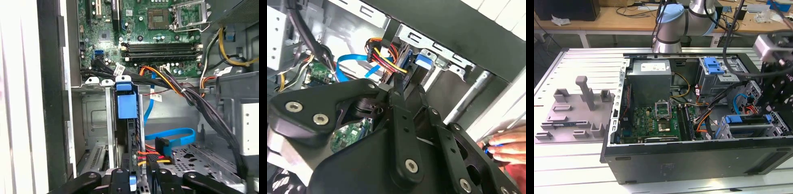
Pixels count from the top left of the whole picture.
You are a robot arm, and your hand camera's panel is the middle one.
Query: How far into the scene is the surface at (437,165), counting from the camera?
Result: 8.2 cm.
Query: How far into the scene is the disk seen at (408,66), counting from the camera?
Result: 17.3 cm.
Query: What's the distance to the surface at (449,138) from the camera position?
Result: 9.6 cm.
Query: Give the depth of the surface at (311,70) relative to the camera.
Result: 32.6 cm.
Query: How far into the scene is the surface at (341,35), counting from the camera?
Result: 31.0 cm.
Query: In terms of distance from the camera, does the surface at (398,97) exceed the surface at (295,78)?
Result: No.
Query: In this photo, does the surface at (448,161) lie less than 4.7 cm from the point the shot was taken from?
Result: No.
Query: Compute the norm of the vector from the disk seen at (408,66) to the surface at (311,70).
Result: 24.2 cm.
